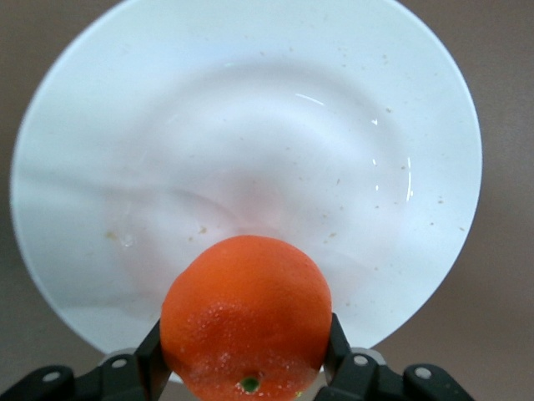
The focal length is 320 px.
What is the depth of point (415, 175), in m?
0.17
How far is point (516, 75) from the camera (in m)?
0.18
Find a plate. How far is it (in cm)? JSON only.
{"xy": [193, 124], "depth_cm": 15.0}
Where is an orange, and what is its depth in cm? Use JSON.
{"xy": [245, 322], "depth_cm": 11.9}
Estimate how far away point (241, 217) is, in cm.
17.2
